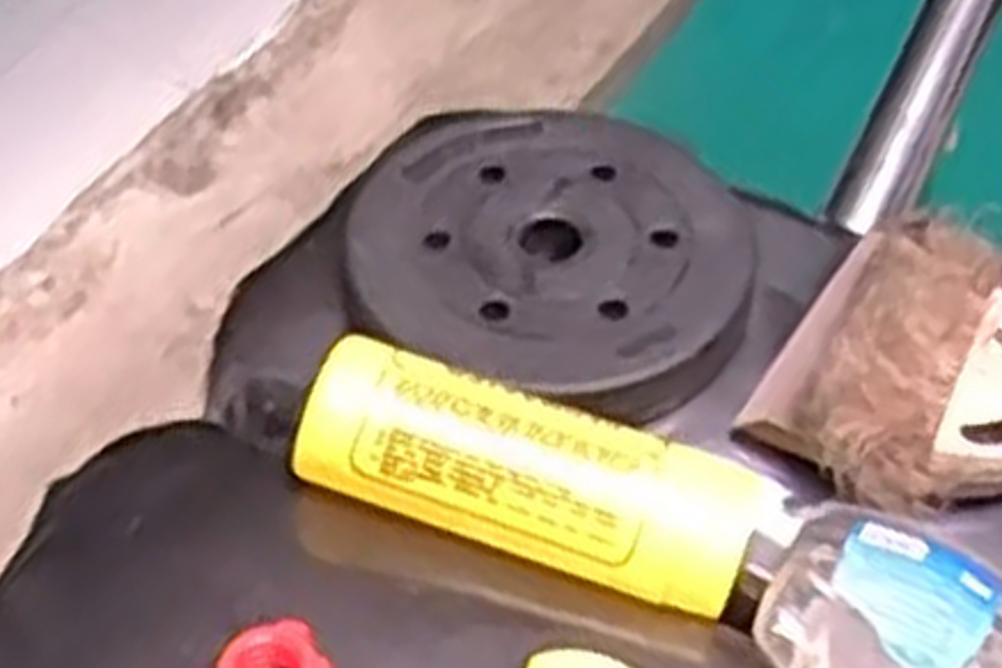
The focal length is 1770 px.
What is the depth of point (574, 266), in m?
0.792
